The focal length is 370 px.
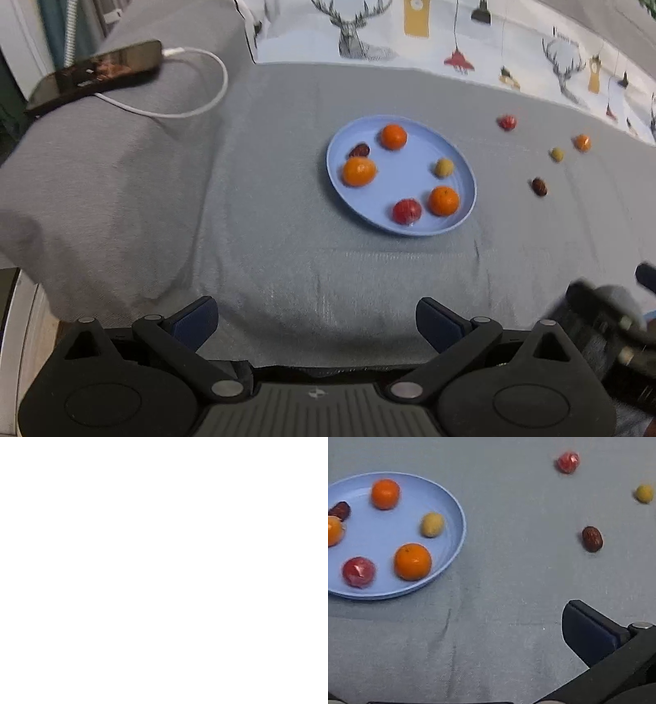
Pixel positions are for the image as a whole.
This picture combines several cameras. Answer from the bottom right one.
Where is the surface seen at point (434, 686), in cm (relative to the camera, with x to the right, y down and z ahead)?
(-4.6, 10.0, 30.9)

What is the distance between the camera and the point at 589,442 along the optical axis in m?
0.58

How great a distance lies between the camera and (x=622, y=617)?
0.36 metres

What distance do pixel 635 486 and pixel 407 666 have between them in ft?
1.30

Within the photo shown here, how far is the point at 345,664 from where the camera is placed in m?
0.31

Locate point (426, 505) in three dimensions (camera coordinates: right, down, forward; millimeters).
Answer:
(-78, -78, 444)

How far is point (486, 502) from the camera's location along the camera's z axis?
0.47 metres

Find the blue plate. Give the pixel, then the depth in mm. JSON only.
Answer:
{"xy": [375, 591], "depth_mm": 362}

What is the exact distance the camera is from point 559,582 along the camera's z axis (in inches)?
15.39

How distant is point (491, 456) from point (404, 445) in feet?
0.45

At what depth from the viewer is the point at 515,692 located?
1.016 ft

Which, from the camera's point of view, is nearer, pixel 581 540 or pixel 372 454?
pixel 581 540

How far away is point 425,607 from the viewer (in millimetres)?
359

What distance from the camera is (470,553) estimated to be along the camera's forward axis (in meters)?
0.41

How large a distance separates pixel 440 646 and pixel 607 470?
36.7cm

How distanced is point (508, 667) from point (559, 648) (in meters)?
0.05

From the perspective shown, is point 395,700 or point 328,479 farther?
point 328,479

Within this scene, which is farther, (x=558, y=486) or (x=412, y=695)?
(x=558, y=486)
